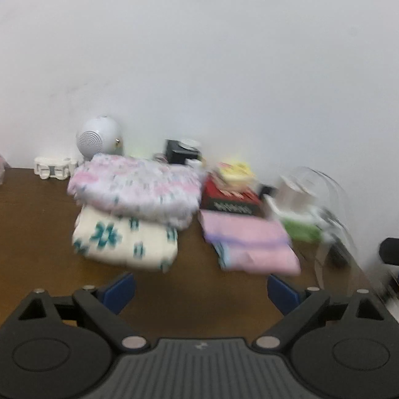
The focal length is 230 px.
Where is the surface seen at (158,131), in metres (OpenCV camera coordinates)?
(-0.082, -0.135, 0.438)

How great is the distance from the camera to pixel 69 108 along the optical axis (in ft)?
1.241

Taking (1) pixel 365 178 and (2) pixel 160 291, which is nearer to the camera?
(2) pixel 160 291

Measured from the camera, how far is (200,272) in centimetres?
31.1

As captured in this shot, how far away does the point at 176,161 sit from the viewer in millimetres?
422

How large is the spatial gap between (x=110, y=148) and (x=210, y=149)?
0.205 metres

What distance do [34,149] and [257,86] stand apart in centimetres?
48.7

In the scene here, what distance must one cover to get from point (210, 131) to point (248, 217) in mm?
188

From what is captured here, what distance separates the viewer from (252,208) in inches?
17.57

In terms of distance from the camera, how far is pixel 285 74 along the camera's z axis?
0.394m

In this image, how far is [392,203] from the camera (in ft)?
2.028

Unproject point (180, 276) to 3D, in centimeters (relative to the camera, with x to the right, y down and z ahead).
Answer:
(-2.6, 10.4, 29.7)

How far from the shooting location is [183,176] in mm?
309

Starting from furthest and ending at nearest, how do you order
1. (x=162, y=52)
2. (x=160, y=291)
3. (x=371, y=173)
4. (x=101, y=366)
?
(x=371, y=173) > (x=162, y=52) > (x=160, y=291) > (x=101, y=366)

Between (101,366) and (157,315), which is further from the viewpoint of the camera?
(157,315)

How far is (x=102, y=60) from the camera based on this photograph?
34.2 centimetres

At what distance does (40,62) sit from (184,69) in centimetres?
29.6

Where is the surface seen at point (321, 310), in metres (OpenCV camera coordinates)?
(0.050, 0.044, 0.075)

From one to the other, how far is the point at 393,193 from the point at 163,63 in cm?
81.4

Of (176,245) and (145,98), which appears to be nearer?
(176,245)

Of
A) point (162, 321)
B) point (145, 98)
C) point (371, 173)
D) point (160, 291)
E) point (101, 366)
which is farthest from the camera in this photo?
point (371, 173)

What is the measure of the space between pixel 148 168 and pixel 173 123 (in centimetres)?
16.8

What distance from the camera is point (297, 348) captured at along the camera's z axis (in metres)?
0.051
